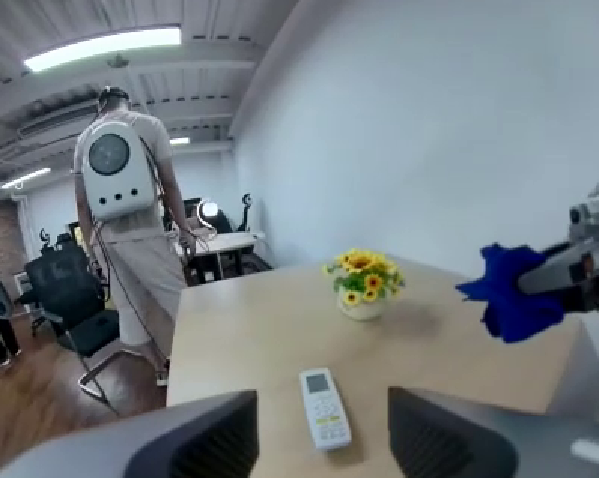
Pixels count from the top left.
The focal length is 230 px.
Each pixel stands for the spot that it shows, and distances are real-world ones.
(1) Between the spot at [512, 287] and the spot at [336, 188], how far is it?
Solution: It's about 138.6 centimeters.
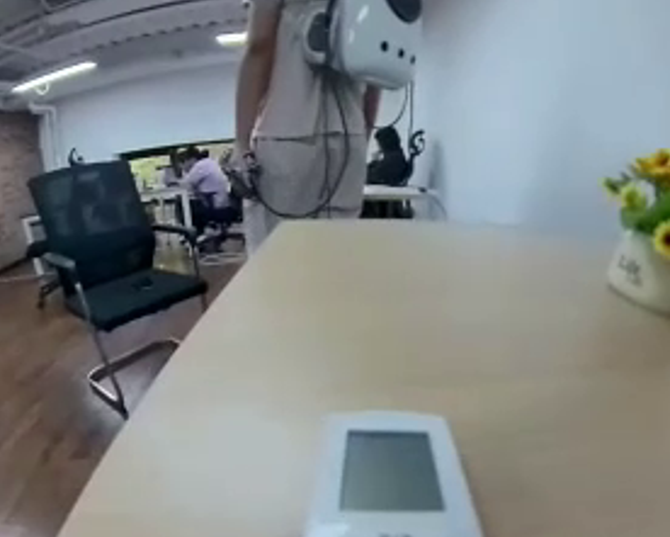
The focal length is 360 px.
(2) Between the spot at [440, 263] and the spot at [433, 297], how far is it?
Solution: It's about 13.3 centimeters.
